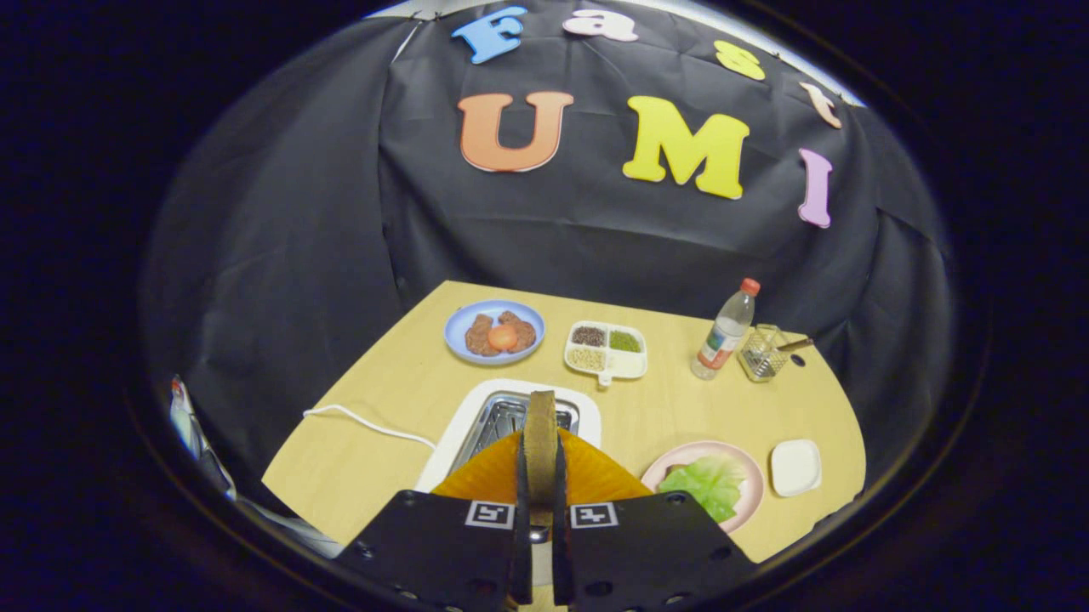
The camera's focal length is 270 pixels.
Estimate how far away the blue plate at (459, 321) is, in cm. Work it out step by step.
Actual span ~ 20.4 cm
Edge pixels: (444, 332), (544, 332)
Span in the image = 544 - 444 = 100 px
Distance = focal length * actual span / span in the image = 270 * 20.4 / 100 = 55.1 cm
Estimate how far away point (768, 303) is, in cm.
73.4
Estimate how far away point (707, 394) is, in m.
0.437
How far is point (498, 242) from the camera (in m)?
0.770
